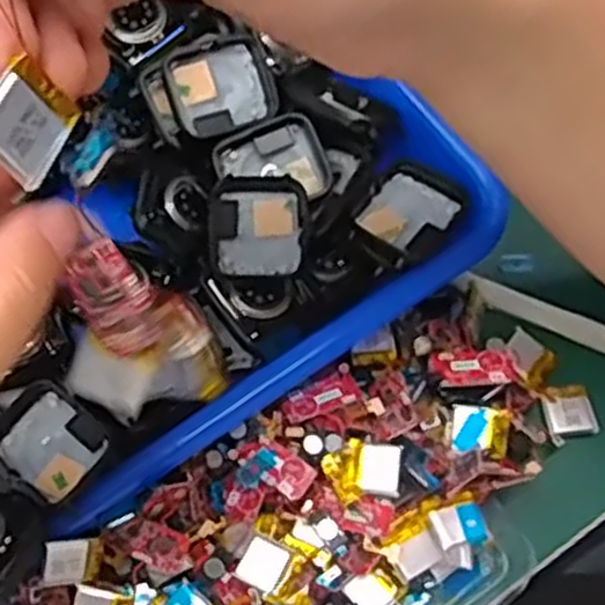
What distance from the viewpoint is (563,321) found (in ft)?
1.25

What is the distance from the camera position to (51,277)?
7.46 inches

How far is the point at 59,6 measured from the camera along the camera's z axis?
201 mm

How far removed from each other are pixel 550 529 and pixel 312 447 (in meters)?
0.10

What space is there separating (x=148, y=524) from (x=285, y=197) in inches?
5.30

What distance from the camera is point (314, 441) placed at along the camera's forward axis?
1.091 ft

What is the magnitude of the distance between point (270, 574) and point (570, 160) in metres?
0.17

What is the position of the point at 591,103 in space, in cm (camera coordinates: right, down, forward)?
(7.3, -5.0, 24.6)

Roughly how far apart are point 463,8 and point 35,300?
11.3 cm

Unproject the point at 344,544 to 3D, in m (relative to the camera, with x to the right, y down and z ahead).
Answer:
(0.015, 0.088, 0.319)

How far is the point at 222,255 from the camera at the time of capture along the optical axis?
13.41 inches

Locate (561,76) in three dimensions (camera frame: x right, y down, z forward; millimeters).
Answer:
(63, -55, 238)

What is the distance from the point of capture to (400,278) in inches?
13.67

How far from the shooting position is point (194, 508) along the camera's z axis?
13.06 inches

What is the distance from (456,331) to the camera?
1.230 feet

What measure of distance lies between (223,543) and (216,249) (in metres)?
0.11

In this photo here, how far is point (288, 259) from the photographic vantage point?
33.8 centimetres
